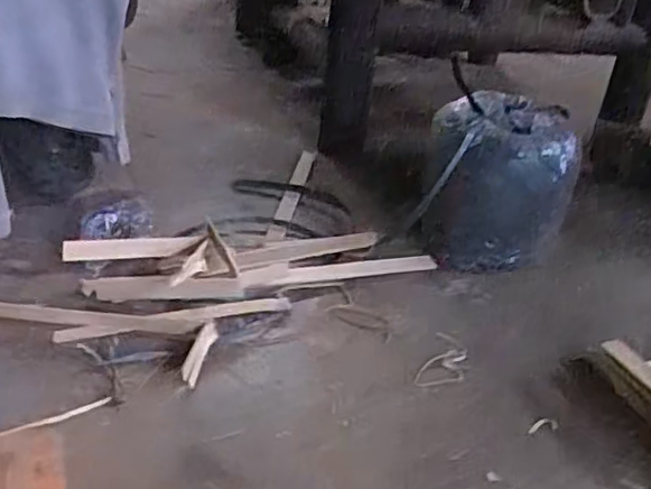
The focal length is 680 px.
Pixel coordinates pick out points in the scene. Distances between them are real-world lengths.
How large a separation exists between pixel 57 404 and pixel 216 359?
0.152 metres

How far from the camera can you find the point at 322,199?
100.3 centimetres

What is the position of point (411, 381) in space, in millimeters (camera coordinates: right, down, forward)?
(87, 138, 687)

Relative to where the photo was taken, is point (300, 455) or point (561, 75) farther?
point (561, 75)

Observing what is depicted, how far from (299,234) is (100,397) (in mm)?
372

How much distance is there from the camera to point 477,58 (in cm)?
140.1

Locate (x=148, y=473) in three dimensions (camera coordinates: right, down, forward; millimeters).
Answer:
(-148, 192, 572)

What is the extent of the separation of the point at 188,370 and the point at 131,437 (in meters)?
0.082

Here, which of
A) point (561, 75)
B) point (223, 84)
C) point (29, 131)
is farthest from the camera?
point (223, 84)

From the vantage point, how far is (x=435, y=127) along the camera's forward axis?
87.5 centimetres

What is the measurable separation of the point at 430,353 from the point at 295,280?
186 mm

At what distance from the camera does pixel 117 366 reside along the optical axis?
2.173 ft

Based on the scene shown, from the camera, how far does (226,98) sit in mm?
1522

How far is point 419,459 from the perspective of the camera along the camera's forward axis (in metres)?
0.600

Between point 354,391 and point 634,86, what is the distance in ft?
2.931

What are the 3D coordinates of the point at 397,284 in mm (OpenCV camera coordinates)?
(87, 48, 828)

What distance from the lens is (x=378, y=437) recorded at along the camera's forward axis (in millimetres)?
621

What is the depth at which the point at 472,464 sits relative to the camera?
1.971 ft

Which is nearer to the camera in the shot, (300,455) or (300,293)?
(300,455)

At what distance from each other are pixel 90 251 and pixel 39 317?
0.101 metres

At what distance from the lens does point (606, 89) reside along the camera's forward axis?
1262 mm

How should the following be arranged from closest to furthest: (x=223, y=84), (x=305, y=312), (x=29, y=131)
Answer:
(x=29, y=131)
(x=305, y=312)
(x=223, y=84)
